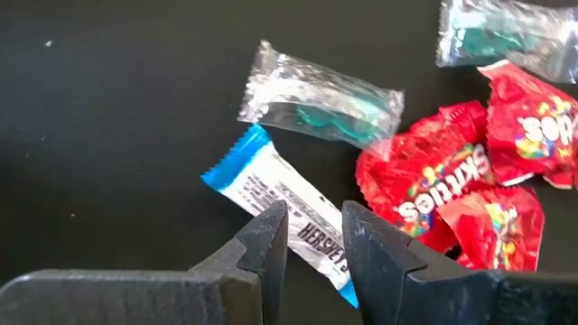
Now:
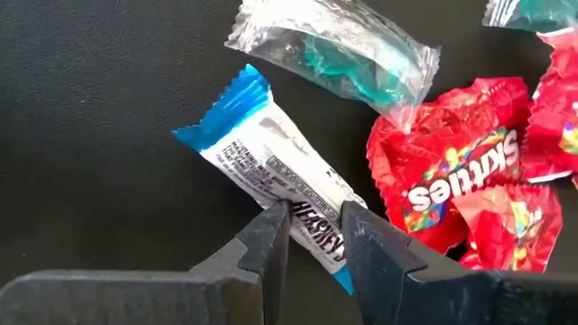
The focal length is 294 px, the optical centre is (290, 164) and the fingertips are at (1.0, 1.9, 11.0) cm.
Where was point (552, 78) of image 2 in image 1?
[497, 101]
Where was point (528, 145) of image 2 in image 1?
[492, 156]
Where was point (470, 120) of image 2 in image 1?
[440, 142]
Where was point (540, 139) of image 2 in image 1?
[500, 150]
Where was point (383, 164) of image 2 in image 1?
[372, 188]
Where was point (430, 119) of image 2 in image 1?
[405, 146]
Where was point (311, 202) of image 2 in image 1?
[314, 221]
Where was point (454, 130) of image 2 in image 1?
[427, 152]
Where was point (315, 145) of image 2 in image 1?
[315, 181]
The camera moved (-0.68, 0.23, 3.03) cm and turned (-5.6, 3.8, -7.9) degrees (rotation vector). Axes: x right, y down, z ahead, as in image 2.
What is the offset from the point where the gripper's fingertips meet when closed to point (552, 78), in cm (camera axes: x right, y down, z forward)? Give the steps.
Match in image 1: (497, 101)
Lens distortion: small
With the camera's turn undone = (497, 101) rotated by (5.6, -3.8, 7.9) degrees = (481, 101)
Parallax in x = 481 - 552 = -71 px
Pixels from centre = 481 - 290 = 191 px
Depth = (focal length * move right - pixels from centre * move ahead) / parallax = (294 * (-0.68) - 191 * 3.03) / (-71) = (-199.92 - 578.73) / (-71) = -778.65 / (-71) = 11.0 cm
Right of the camera = (x - centre x) * depth / focal length = (552 - 290) * 11.0 / 294 = 9.8 cm
Down from the camera = (y - centre y) * depth / focal length = (78 - 164) * 11.0 / 294 = -3.2 cm
From the fingertips = (right, down, depth) - fingertips = (9.8, -3.2, 11.0) - (1.0, 1.9, 11.0) = (8.8, -5.1, 0.0) cm
Would the fingertips close on that exact spot? no
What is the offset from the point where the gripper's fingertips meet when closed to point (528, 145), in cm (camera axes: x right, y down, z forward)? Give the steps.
Match in image 1: (492, 156)
Lens distortion: small
With the camera's turn undone = (492, 156) rotated by (5.6, -3.8, 7.9) degrees = (466, 154)
Parallax in x = 466 - 528 = -62 px
Pixels from centre = 466 - 290 = 176 px
Depth = (focal length * move right - pixels from centre * move ahead) / parallax = (294 * (-0.68) - 176 * 3.03) / (-62) = (-199.92 - 533.28) / (-62) = -733.2 / (-62) = 11.8 cm
Right of the camera: about 9.7 cm
Down from the camera: about -0.8 cm
From the fingertips = (right, down, depth) - fingertips = (9.7, -0.8, 11.8) - (1.0, 1.9, 11.0) = (8.7, -2.7, 0.8) cm
Would the fingertips close on that exact spot? no
